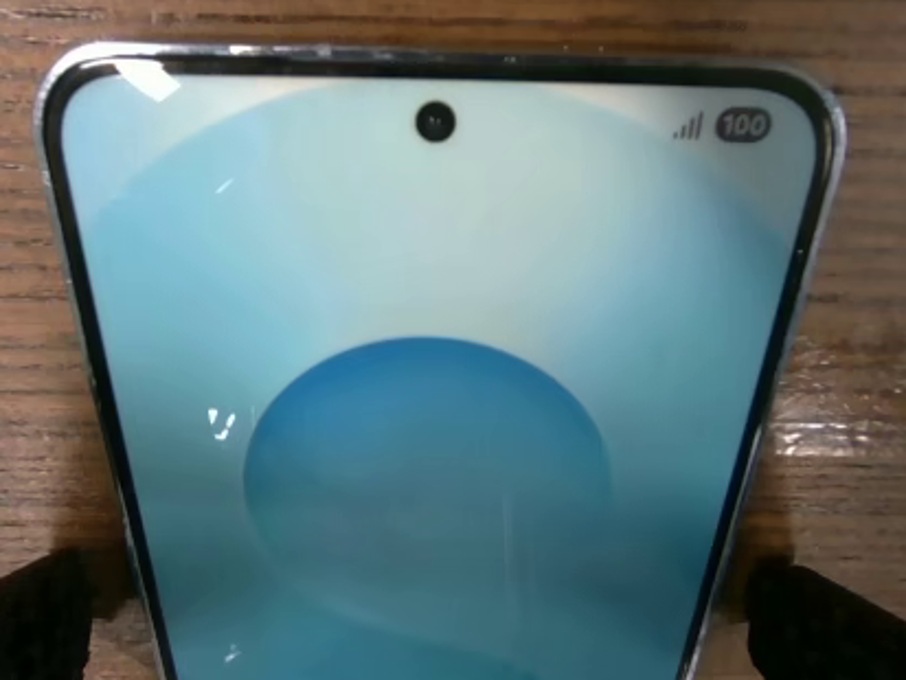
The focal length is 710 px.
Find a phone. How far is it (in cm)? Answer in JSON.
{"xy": [439, 264], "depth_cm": 7.1}
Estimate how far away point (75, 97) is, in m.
0.065
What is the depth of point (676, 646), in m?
0.097
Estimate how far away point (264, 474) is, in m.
0.083
